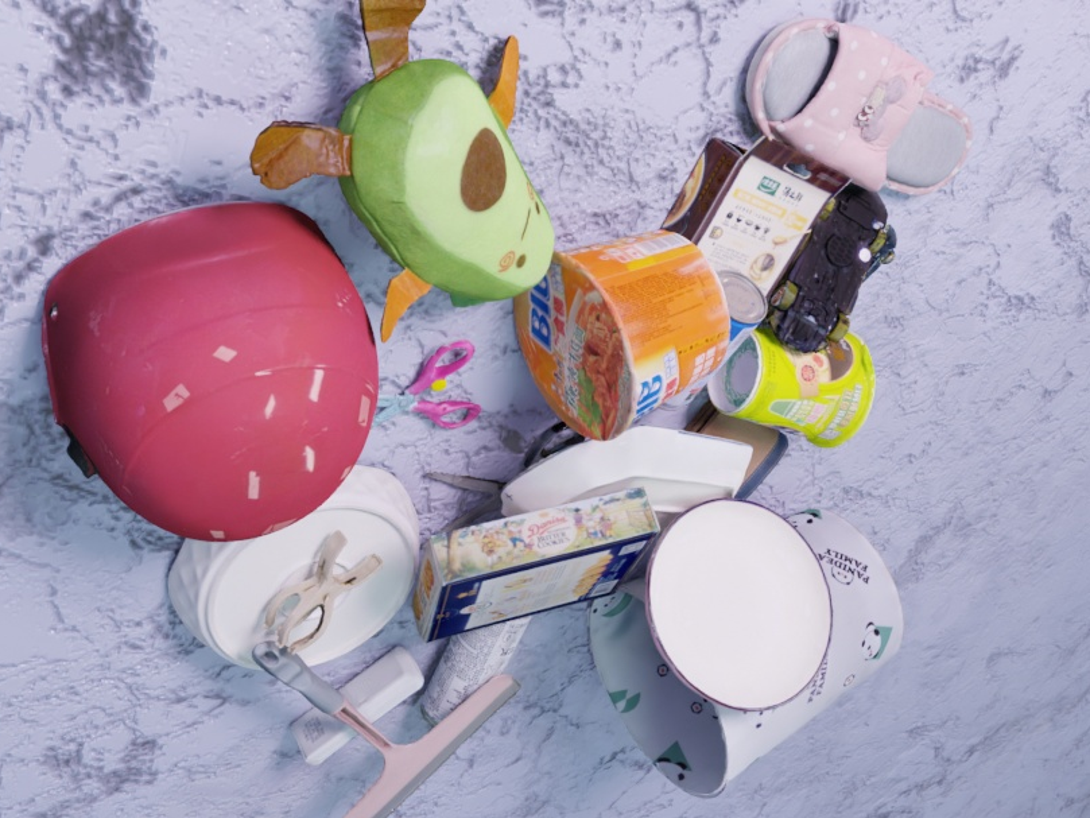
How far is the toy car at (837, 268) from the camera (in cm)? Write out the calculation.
Edges: (879, 196), (785, 347)
Real size ~ 15.4 cm
Size in the image = sqrt((879 - 785)**2 + (347 - 196)**2) = 178 px
Focal length ~ 1240 px
Depth = focal length * real size / size in the image = 1240 * 15.4 / 178 = 107.3 cm
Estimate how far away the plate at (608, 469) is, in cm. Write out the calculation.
Edges: (521, 472), (745, 480)
Real size ~ 19.5 cm
Size in the image = sqrt((745 - 521)**2 + (480 - 472)**2) = 224 px
Depth = focal length * real size / size in the image = 1240 * 19.5 / 224 = 107.9 cm
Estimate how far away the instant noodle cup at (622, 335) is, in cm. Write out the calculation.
Edges: (534, 383), (716, 273)
Real size ~ 16.3 cm
Size in the image = sqrt((716 - 534)**2 + (383 - 273)**2) = 213 px
Depth = focal length * real size / size in the image = 1240 * 16.3 / 213 = 94.9 cm
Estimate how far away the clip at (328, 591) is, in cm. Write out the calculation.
Edges: (345, 538), (263, 633)
Real size ~ 9.8 cm
Size in the image = sqrt((345 - 263)**2 + (633 - 538)**2) = 125 px
Depth = focal length * real size / size in the image = 1240 * 9.8 / 125 = 97.2 cm
